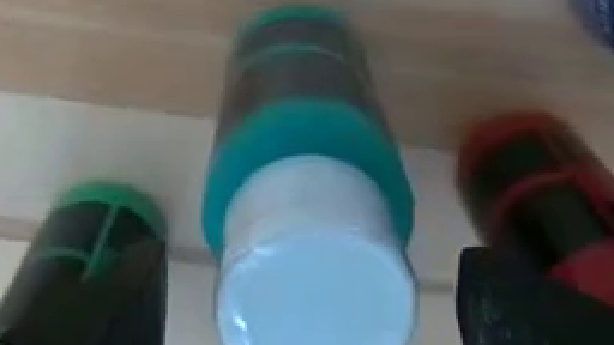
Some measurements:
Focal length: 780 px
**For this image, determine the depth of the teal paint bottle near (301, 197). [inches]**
Looks like 4.1 in.

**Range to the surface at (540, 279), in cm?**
Somewhere near 9.6 cm.

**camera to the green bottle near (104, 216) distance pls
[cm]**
18.7 cm from the camera.

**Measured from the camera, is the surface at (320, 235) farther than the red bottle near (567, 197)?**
no

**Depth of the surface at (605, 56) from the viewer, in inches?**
Roughly 7.5 in.

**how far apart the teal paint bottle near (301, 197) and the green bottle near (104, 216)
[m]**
It's about 0.097 m.

